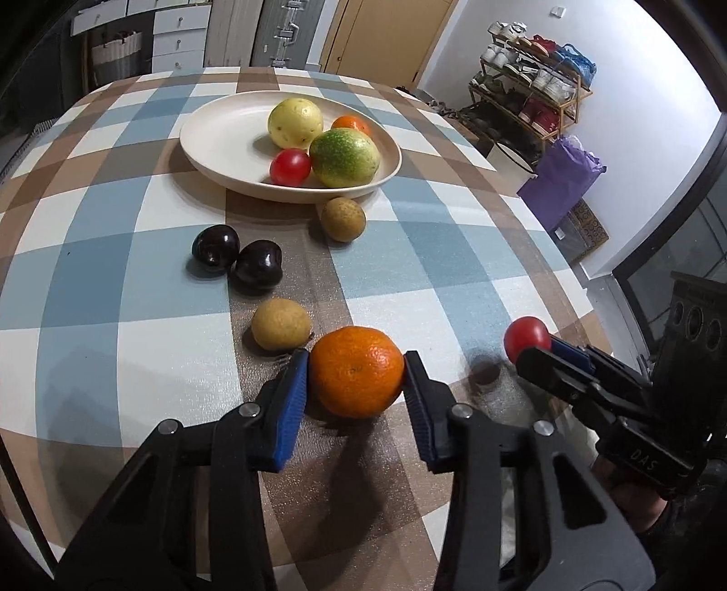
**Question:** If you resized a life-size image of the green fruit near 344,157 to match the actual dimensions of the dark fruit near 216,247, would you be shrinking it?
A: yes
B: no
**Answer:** A

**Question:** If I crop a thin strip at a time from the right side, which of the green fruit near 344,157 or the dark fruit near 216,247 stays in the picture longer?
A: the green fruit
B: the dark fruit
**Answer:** B

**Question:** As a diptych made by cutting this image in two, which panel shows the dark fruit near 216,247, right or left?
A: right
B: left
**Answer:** B

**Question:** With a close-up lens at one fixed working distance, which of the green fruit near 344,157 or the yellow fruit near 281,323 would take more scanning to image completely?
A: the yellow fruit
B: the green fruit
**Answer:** B

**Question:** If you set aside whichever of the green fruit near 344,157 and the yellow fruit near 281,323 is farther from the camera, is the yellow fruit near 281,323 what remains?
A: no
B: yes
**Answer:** B

